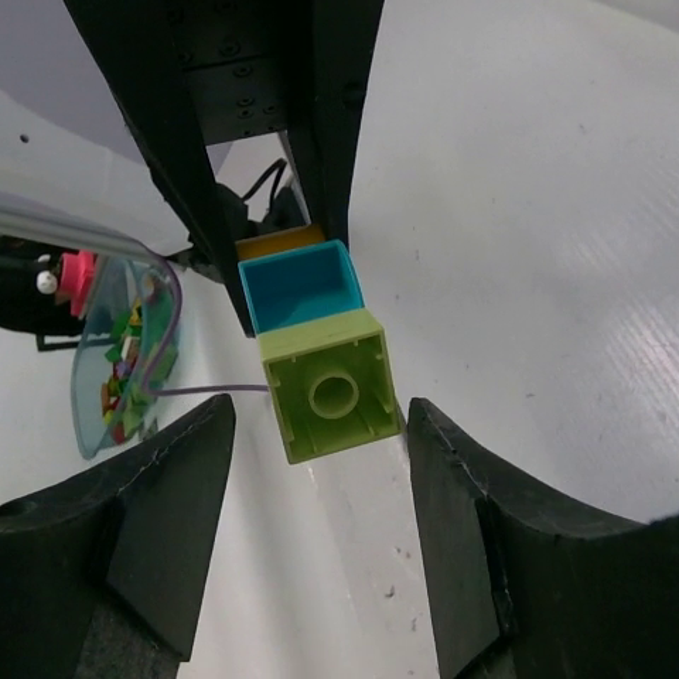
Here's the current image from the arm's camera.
**Question:** In this image, is the lime green brick narrower than 0.55 inches? (yes/no)
**Answer:** No

**Question:** Can you tell how far the lime green brick is from the camera in inches?
**Answer:** About 5.5 inches.

